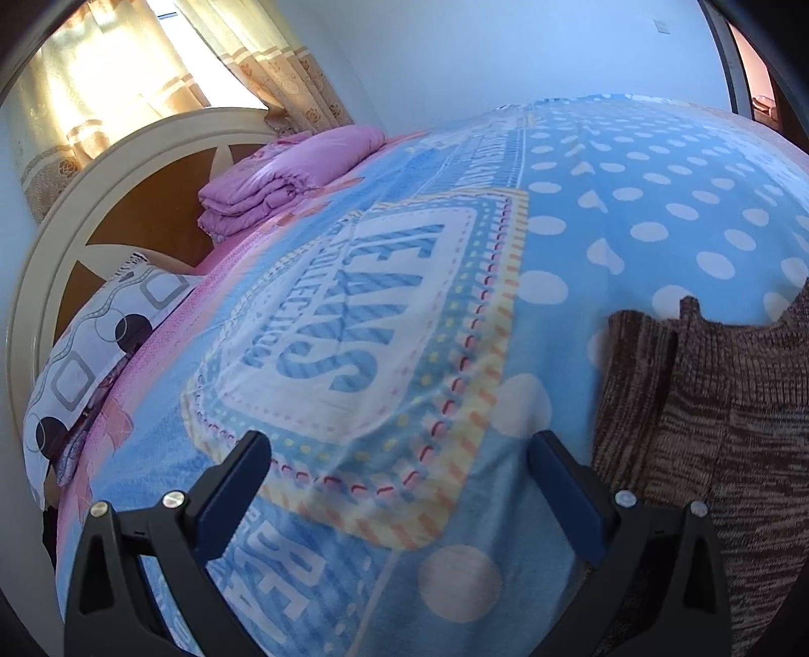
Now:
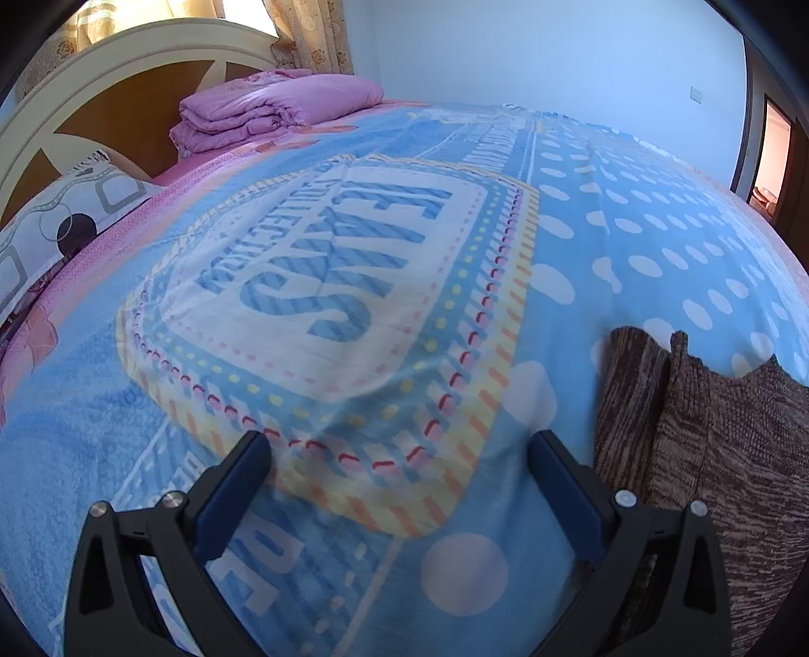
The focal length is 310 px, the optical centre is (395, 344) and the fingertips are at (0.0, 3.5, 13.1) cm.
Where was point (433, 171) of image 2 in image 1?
[427, 207]
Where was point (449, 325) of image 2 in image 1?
[440, 357]
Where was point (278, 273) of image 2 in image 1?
[305, 341]
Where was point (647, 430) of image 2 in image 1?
[654, 422]
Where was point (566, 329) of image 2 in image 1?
[559, 329]
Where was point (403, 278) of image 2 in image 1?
[403, 323]
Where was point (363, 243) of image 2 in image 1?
[370, 297]
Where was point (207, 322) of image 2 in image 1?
[253, 394]
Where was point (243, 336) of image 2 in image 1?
[281, 400]
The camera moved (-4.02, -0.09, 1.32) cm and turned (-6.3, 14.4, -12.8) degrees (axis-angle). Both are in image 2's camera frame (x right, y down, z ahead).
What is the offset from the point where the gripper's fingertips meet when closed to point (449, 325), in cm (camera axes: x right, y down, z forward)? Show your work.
Same point in image 1: (440, 357)
Lens distortion: small
With the camera's turn undone = (440, 357) rotated by (6.3, -14.4, 12.8) degrees = (362, 324)
Shift in x = 362 − 449 = -87 px
Pixels from centre = 362 − 395 = -33 px
Depth = (focal length × move right − pixels from centre × move ahead) / shift = (310 × (-4.02) − (-33) × 1.32) / (-87) = (-1246.2 − (-43.56)) / (-87) = -1202.64 / (-87) = 13.8 cm
Right of the camera = (x − centre x) × depth / focal length = (449 − 395) × 13.8 / 310 = 2.4 cm
Down from the camera = (y − centre y) × depth / focal length = (325 − 344) × 13.8 / 310 = -0.8 cm
Offset = (right, down, depth) − fingertips = (2.4, -0.8, 13.8) − (0.0, 3.5, 13.1) = (2.4, -4.3, 0.7) cm
Between the fingers? no
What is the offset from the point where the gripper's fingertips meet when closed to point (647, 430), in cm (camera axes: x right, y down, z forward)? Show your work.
Same point in image 1: (654, 422)
Lens distortion: too large to triangulate
Estimated depth ≈ 9.4 cm
Right of the camera ≈ 10.6 cm
Down from the camera ≈ 3.6 cm
Offset = (right, down, depth) − fingertips = (10.6, 3.6, 9.4) − (0.0, 3.5, 13.1) = (10.6, 0.1, -3.7) cm
Between the fingers? no
